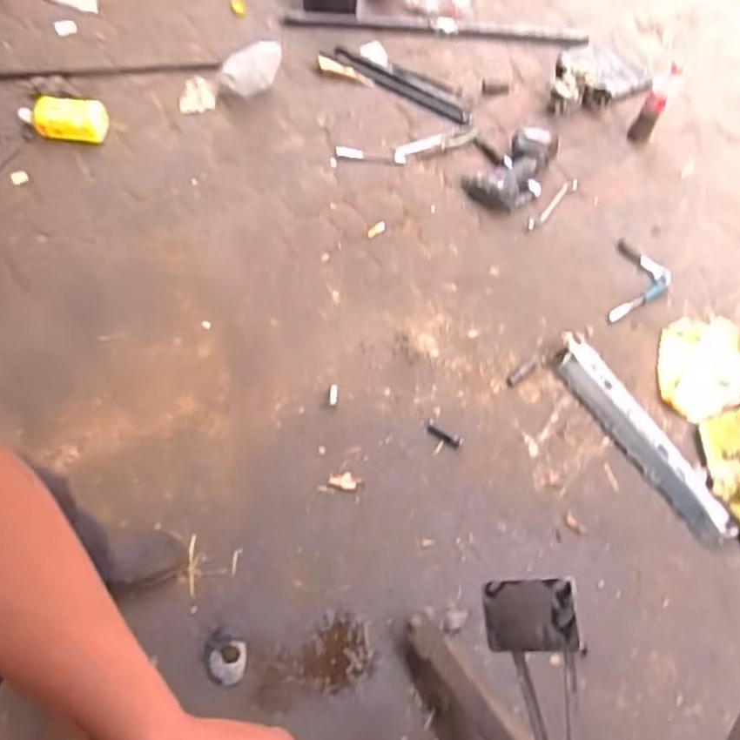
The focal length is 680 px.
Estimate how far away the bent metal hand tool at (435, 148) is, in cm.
181.3
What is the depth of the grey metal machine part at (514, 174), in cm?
171.5
